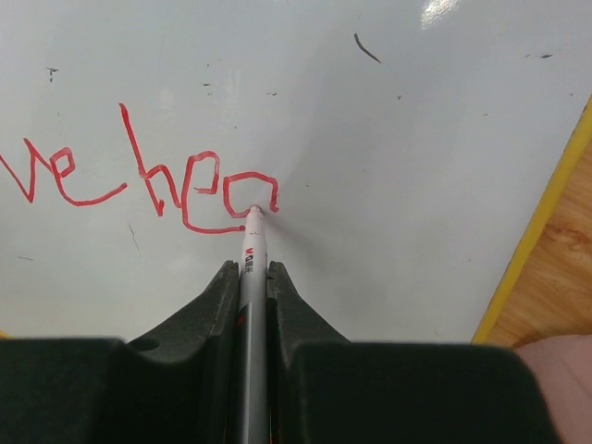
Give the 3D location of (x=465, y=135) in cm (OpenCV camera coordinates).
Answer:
(6.1, -3.1, 14.8)

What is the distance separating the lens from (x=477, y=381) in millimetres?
33

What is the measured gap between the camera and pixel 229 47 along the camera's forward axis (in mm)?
141

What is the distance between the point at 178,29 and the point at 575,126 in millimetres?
144

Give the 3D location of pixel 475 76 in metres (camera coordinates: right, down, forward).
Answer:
(0.060, -0.049, 0.135)

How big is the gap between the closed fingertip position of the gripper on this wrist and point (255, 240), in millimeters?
14

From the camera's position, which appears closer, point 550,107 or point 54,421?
point 54,421

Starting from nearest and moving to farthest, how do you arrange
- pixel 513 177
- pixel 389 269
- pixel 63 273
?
pixel 513 177 < pixel 389 269 < pixel 63 273

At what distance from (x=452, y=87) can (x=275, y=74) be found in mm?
62

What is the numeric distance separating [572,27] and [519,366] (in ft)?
0.43

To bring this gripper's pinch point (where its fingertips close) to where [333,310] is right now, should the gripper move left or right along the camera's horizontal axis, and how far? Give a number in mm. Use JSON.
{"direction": "right", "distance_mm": 35}

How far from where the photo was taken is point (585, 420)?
27.3cm

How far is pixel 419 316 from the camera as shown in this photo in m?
0.21

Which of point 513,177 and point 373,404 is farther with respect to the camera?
point 513,177

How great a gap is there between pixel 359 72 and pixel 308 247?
0.281 feet

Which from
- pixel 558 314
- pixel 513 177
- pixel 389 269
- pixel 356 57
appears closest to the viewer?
pixel 356 57

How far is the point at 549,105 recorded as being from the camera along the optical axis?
0.456 feet

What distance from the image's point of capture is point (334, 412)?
31 mm

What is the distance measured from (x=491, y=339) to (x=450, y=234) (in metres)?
0.19

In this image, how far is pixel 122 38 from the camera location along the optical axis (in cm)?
14.7

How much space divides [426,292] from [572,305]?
0.648 feet

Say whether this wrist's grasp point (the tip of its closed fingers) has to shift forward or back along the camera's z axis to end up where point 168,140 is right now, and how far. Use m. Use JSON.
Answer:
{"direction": "forward", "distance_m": 0.022}

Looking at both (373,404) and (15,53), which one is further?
(15,53)

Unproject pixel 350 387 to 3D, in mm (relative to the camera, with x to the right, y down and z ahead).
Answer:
(4, 13, 32)

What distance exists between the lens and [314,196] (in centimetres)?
17.4

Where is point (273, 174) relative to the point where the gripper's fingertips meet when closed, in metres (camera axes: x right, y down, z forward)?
(0.005, -0.039, 0.023)

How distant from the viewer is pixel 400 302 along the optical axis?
0.20 metres
